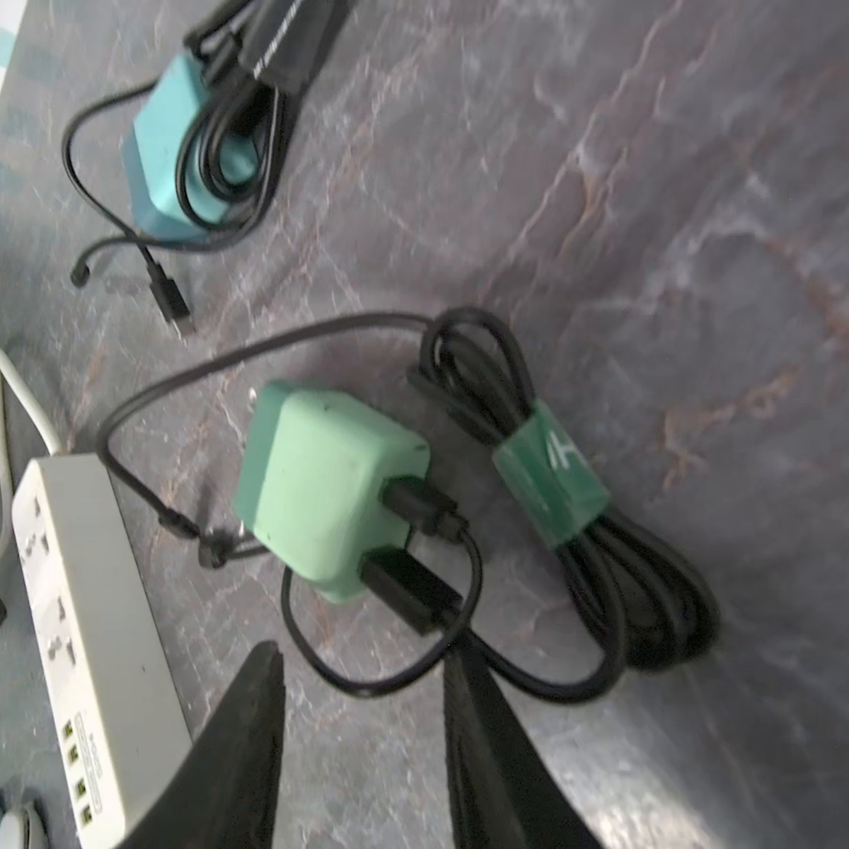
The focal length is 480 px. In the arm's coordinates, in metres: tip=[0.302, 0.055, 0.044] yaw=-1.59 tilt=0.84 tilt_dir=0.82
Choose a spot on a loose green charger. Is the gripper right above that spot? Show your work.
Loose green charger: pixel (323, 493)
Spot straight below the gripper: (453, 627)
Offset right in the picture ≈ -0.021 m
Offset up in the picture ≈ 0.033 m
Picture right, in the arm's axes = (cos(yaw), sin(yaw)) = (cos(-1.59), sin(-1.59)) = (-0.019, -1.000)
Picture up, in the arm's axes = (-sin(yaw), cos(yaw)) = (1.000, -0.019)
Move = offset right × picture right + offset up × picture up = -0.021 × (-0.019, -1.000) + 0.033 × (1.000, -0.019) = (0.033, 0.020) m
Goal = tip + move = (0.302, 0.055) + (0.033, 0.020) = (0.335, 0.075) m
Length of the move = √(0.033² + 0.020²) = 0.039 m
Lined up (within 0.02 m)? 0.039 ≥ 0.02, so no
